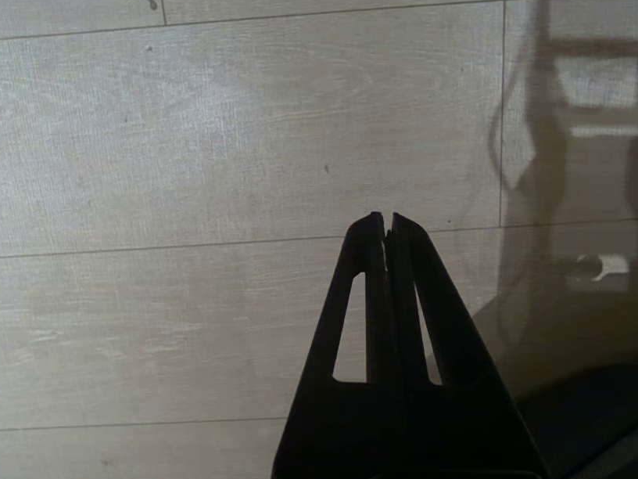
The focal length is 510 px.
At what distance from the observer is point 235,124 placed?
1.512ft

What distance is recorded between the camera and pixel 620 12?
0.415 m

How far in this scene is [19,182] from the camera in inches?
19.24

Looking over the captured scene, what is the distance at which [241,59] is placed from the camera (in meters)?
0.445

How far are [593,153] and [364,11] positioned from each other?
0.238 metres

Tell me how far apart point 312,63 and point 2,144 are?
0.967 feet

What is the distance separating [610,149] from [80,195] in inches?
19.28

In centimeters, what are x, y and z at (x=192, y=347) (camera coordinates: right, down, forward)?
(-12.9, 11.0, 52.6)

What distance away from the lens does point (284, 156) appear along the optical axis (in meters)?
0.466

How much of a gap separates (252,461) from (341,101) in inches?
15.55

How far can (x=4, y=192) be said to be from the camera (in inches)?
19.40

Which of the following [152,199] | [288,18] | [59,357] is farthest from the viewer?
[59,357]

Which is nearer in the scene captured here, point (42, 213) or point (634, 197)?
point (634, 197)

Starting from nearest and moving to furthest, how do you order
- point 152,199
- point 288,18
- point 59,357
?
1. point 288,18
2. point 152,199
3. point 59,357

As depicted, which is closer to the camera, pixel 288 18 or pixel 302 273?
pixel 288 18

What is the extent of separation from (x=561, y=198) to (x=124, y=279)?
42.6 centimetres

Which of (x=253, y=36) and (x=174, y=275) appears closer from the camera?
(x=253, y=36)

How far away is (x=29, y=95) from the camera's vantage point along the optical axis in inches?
18.34

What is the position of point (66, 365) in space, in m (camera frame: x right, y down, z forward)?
(-0.265, 0.133, 0.541)

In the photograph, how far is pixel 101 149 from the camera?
1.559 ft

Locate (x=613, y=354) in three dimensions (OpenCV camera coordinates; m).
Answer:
(0.301, 0.117, 0.501)

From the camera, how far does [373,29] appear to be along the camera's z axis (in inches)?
17.01

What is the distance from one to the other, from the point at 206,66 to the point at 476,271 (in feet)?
1.019
